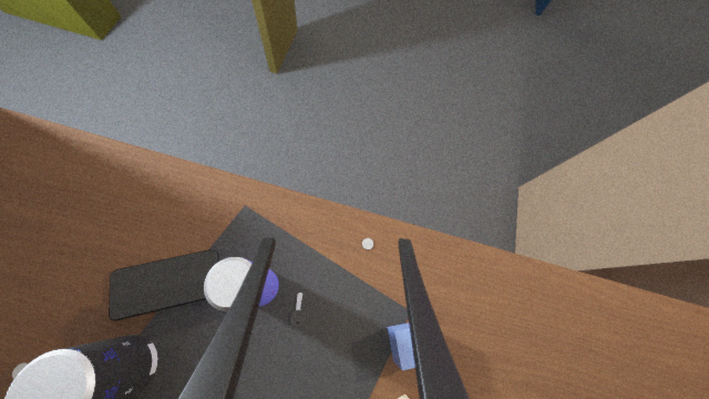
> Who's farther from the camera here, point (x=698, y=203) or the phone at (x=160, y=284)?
point (x=698, y=203)
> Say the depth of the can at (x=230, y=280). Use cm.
27.2 centimetres
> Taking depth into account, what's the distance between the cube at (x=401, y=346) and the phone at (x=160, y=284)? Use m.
0.341 metres
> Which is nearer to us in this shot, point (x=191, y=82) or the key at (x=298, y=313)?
the key at (x=298, y=313)
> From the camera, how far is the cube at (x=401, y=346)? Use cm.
34.8 centimetres
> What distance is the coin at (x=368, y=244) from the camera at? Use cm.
43.1 centimetres
